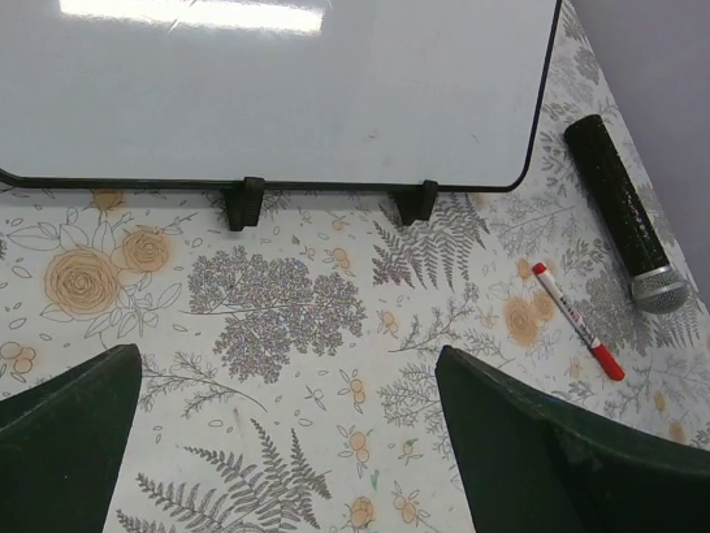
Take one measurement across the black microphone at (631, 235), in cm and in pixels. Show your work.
Actual size ≈ 22.8 cm
Edges: (574, 124), (670, 311)
Size in the image = √((670 - 574)² + (311 - 124)²) = 210 px
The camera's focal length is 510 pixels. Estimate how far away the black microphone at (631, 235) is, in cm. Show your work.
Depth = focal length × actual size / size in the image = 510 × 22.8 / 210 = 55.4 cm
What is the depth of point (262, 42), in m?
0.303
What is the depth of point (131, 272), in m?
0.297
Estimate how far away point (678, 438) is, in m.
0.528
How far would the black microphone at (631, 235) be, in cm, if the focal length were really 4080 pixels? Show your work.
Depth = focal length × actual size / size in the image = 4080 × 22.8 / 210 = 443.0 cm
